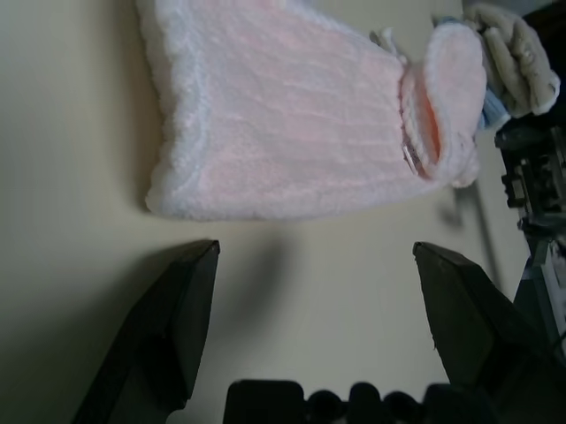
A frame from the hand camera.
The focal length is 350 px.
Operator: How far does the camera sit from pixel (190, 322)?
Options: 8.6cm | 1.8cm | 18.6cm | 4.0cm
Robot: 8.6cm
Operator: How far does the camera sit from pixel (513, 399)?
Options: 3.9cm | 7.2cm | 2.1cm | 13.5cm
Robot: 7.2cm
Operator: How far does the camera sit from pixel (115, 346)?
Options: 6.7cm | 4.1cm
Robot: 6.7cm
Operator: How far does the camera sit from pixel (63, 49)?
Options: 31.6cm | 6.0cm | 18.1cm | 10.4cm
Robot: 10.4cm
